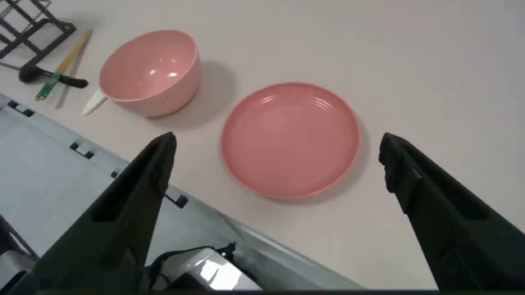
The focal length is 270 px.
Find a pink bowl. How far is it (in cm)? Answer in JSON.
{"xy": [153, 71], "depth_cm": 42.4}
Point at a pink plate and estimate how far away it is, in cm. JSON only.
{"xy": [290, 137], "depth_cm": 34.2}
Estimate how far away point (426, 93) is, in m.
0.336
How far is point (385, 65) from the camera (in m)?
0.371
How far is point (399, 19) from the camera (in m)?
0.414
